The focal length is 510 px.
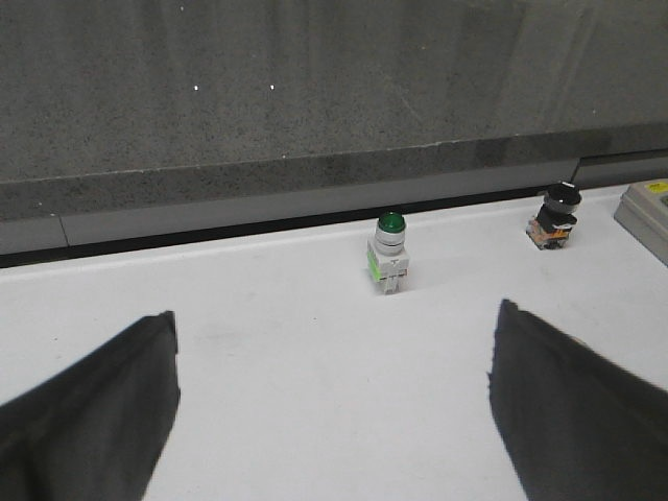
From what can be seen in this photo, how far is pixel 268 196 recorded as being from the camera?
539mm

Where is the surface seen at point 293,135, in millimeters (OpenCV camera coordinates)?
(-42, -94, 524)

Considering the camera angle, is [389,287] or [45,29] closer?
[389,287]

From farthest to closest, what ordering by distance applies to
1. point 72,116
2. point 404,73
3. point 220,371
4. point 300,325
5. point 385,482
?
point 404,73 → point 72,116 → point 300,325 → point 220,371 → point 385,482

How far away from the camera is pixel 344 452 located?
37.1 cm

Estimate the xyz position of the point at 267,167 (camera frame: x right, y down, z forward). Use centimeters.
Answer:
(-6.4, -5.7, 49.1)

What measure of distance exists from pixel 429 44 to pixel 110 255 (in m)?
0.519

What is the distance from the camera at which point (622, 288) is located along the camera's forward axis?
1.689 feet

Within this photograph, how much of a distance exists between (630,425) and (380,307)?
0.414 m

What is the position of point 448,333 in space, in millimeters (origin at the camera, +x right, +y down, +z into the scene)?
(102, 95, 459)

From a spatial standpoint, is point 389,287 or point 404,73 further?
point 404,73

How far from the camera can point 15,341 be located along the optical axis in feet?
1.391

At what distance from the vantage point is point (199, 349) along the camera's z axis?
0.431 meters

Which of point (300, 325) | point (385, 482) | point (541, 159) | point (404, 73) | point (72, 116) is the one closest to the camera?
point (385, 482)

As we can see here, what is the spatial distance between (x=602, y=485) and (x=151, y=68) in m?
0.655

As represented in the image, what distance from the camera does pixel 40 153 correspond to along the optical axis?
0.465 m

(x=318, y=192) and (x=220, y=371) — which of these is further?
(x=318, y=192)

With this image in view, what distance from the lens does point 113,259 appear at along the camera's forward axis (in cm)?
50.5

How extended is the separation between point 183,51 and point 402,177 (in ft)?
1.135

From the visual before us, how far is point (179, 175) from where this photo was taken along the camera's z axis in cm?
46.9

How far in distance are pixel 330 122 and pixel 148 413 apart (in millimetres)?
482

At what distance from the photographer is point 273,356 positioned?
43.1 centimetres

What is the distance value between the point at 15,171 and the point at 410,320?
368mm
